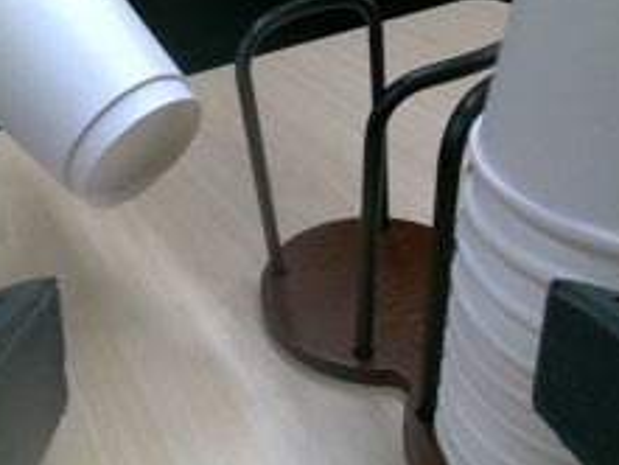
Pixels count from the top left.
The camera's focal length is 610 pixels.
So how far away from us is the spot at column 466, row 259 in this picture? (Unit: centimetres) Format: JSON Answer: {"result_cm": 16.7}
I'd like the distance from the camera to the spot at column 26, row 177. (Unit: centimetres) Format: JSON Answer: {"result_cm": 41.0}
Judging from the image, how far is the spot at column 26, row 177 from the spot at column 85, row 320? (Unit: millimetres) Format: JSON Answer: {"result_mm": 169}
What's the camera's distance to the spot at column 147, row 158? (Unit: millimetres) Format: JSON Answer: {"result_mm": 243}
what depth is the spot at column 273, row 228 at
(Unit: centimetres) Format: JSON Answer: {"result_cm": 27.8}
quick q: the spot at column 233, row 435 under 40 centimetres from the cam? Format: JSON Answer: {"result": true}
